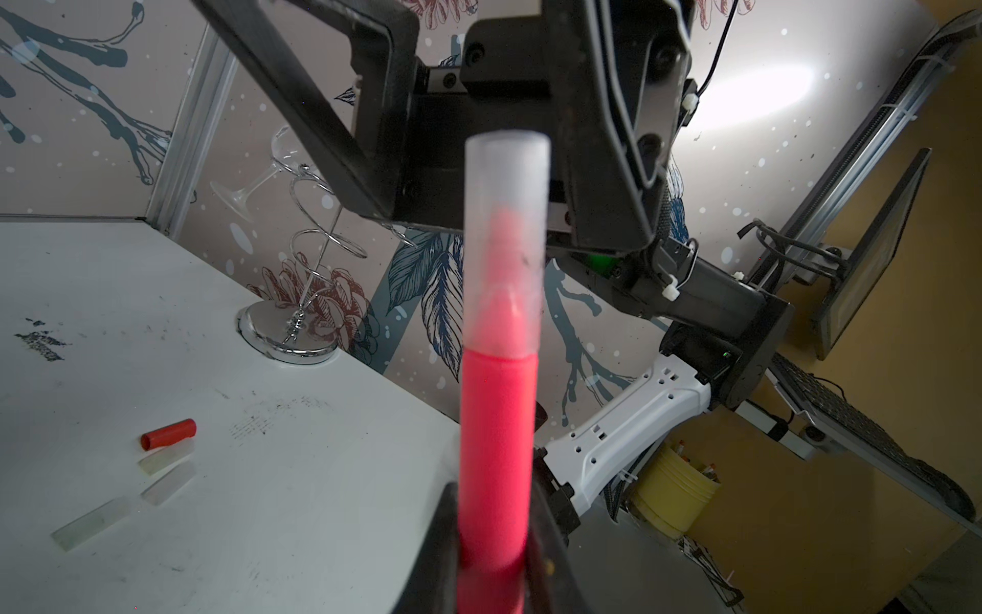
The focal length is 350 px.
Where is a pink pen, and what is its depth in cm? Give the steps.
Location: (503, 482)
Endpoints: (462, 371), (536, 373)
Span in the image = √((536 − 462)² + (373 − 371)²) = 74 px
Real span ≈ 1.3 cm
Distance = focal length × real span / span in the image = 350 × 1.3 / 74 = 6.1 cm
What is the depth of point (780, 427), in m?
0.621
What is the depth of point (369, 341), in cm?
70.1
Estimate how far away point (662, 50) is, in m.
0.092
